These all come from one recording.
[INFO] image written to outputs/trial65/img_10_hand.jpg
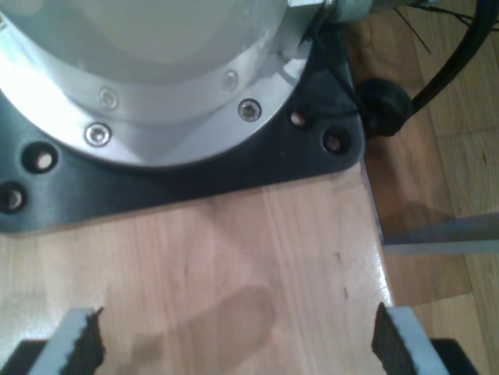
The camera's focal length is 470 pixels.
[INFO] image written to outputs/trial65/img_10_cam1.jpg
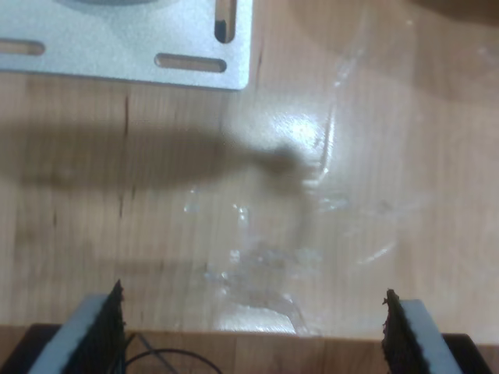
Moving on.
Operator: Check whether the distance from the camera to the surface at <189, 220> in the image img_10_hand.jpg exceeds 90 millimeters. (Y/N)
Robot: Y
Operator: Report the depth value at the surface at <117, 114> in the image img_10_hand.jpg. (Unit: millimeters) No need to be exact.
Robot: 127 millimeters
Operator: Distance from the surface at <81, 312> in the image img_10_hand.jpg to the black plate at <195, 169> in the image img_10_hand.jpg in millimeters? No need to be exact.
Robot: 62 millimeters
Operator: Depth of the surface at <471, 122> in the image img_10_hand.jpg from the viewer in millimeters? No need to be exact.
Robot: 1099 millimeters
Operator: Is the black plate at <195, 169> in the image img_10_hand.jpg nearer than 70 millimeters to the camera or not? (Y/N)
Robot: N
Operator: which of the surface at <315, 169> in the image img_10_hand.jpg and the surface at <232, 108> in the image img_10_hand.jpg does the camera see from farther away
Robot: the surface at <315, 169> in the image img_10_hand.jpg
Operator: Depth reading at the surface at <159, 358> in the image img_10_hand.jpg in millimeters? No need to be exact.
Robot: 170 millimeters
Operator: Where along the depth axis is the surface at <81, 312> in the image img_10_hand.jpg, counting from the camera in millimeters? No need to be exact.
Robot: 121 millimeters
